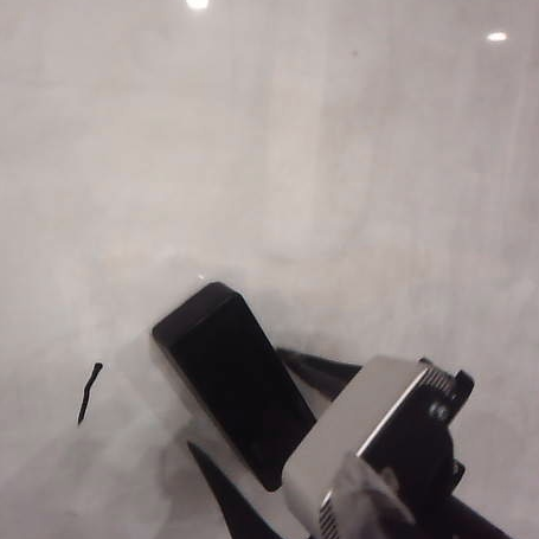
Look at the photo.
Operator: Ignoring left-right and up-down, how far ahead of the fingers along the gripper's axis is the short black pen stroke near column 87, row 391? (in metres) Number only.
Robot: 0.157
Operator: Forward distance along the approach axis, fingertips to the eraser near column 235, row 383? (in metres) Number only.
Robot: 0.162
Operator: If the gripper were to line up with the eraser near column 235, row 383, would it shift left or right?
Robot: right
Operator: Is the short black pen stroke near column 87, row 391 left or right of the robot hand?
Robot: left
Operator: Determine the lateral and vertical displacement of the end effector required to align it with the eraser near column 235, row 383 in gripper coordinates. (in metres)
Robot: right 0.029, down 0.124
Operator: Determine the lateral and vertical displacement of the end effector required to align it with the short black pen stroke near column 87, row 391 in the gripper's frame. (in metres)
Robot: left 0.052, down 0.126
